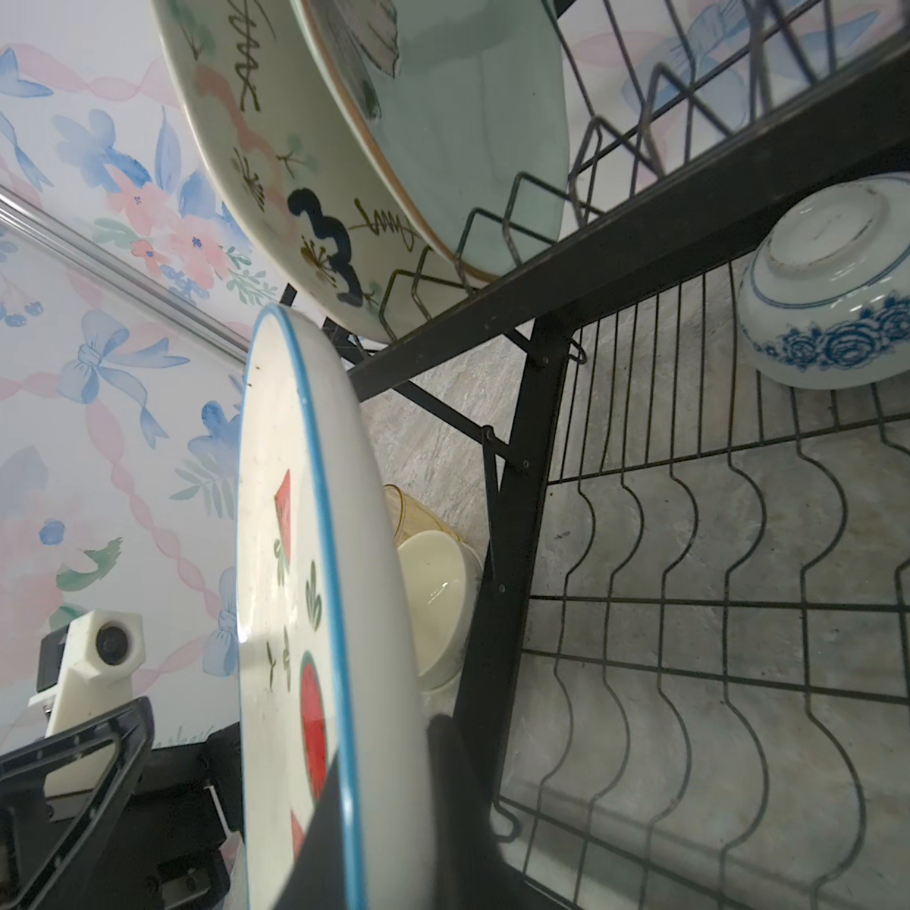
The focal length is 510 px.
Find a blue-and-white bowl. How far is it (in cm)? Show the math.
Location: (882, 270)
Edge pixels: (849, 183), (897, 373)
Apparent size = sqrt((897 - 849)^2 + (373 - 183)^2) = 196 px
Physical size ≈ 9.3 cm
Depth = focal length * physical size / apparent size = 510 * 9.3 / 196 = 24.2 cm
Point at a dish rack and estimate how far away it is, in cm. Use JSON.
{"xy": [811, 684], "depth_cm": 25.5}
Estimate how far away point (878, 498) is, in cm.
26.4
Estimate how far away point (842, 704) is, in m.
0.243
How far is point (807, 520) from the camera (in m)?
0.285
